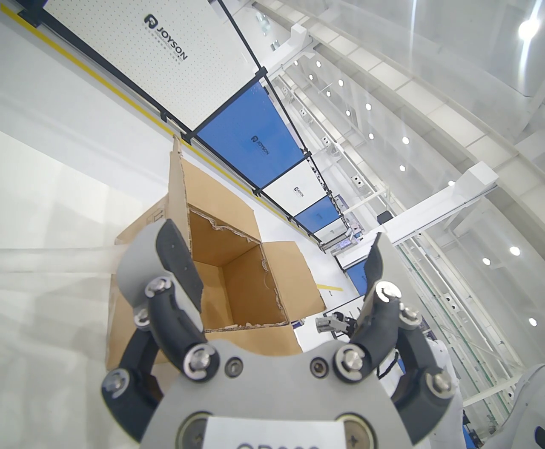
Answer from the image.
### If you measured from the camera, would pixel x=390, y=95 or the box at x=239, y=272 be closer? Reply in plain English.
Depth-wise, of pixel x=390, y=95 and the box at x=239, y=272, the nearer is the box at x=239, y=272.

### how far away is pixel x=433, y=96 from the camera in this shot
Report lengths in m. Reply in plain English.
The image puts pixel x=433, y=96 at a depth of 4.60 metres.

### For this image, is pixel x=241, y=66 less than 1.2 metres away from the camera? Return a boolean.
False

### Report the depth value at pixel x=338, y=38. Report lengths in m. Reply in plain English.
The distance between the lens and pixel x=338, y=38 is 5.73 metres.

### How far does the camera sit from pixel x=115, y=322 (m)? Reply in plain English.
Pixel x=115, y=322 is at a depth of 0.30 metres.

